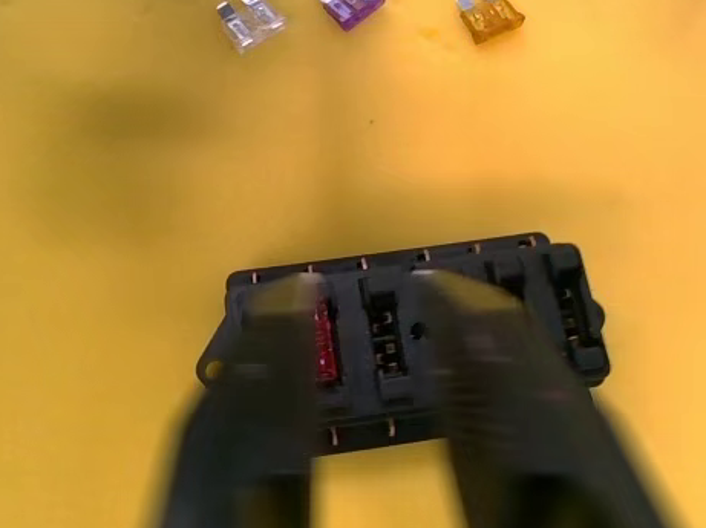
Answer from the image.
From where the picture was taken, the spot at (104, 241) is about 16.2cm away.
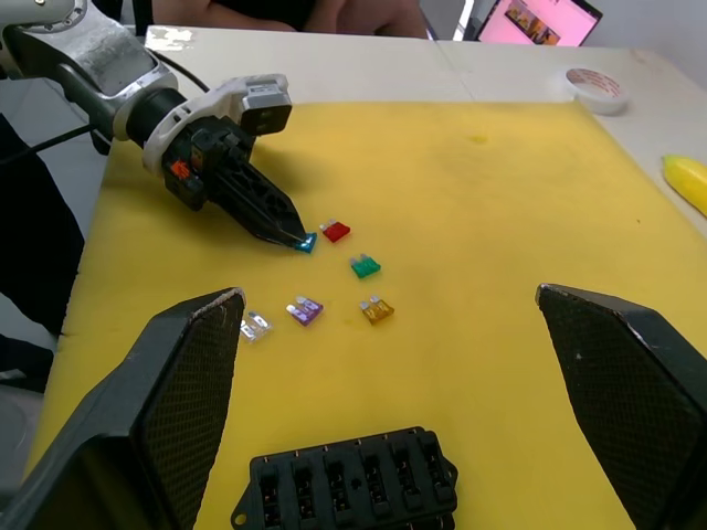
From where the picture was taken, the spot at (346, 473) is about 21.6cm away.
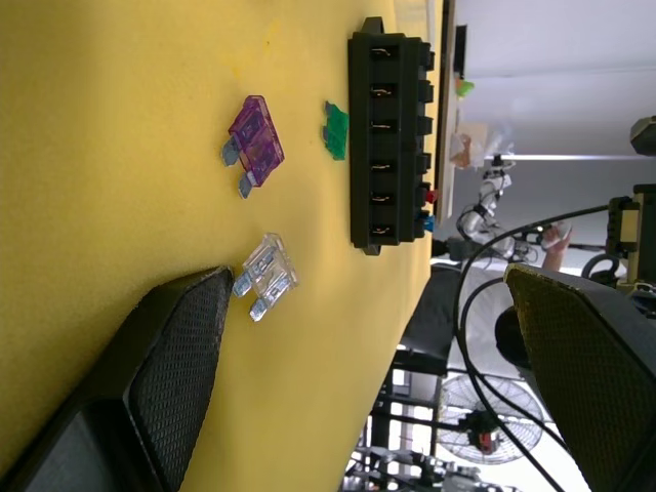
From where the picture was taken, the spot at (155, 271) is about 7.3cm away.
